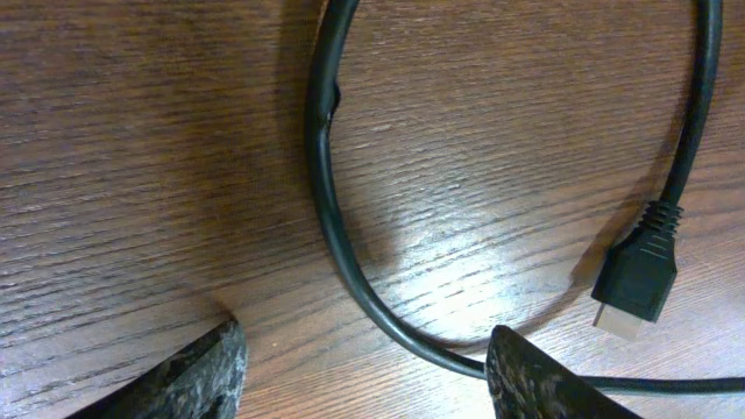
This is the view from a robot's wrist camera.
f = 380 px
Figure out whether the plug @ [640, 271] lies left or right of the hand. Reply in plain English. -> Relative to the end effector, the plug @ [640, 271] falls on the right.
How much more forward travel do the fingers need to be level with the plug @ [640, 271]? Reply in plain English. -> Along the tool axis, the plug @ [640, 271] sits beyond the tool tip by 4.3 centimeters.
